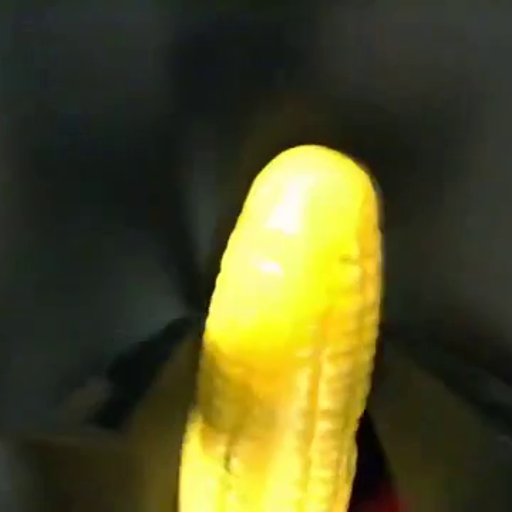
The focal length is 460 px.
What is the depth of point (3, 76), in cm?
9.1
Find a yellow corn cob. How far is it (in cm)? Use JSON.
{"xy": [282, 327], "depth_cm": 8.3}
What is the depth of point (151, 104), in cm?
9.5
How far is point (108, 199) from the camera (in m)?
0.10
